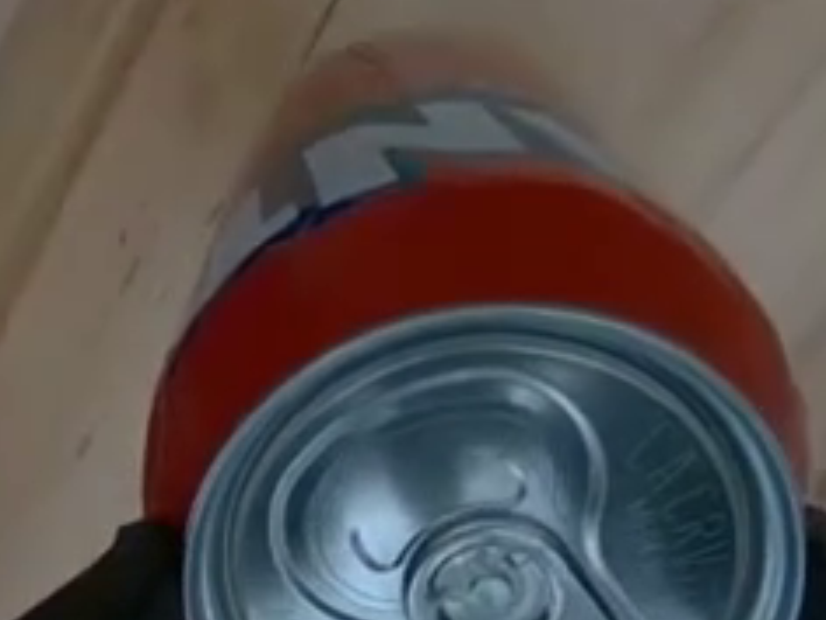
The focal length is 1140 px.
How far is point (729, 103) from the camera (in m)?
0.220
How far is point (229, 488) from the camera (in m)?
0.095
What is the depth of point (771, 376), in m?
0.097
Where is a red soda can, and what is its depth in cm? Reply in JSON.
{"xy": [477, 457], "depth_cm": 9.7}
